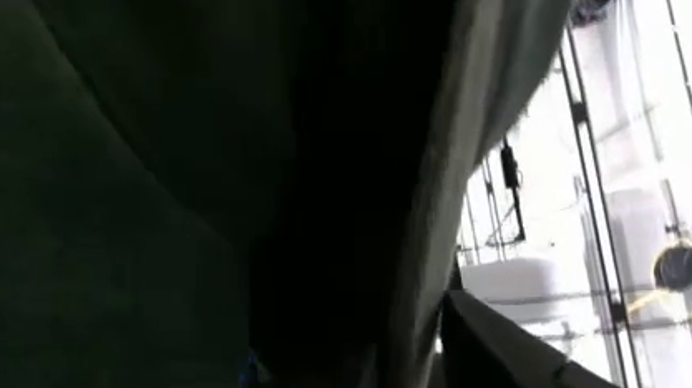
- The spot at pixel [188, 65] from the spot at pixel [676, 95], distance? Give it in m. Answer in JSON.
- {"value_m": 3.457}
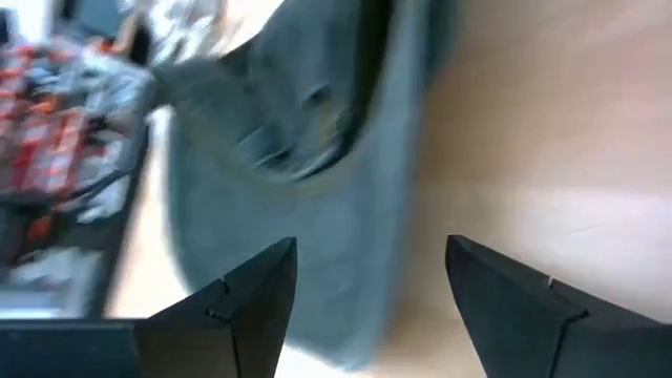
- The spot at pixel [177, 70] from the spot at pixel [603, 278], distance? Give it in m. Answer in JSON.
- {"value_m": 0.240}
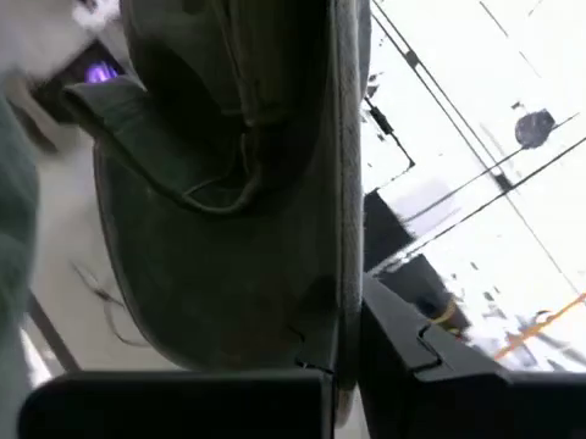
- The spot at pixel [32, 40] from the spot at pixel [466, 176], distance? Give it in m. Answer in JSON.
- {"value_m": 3.163}
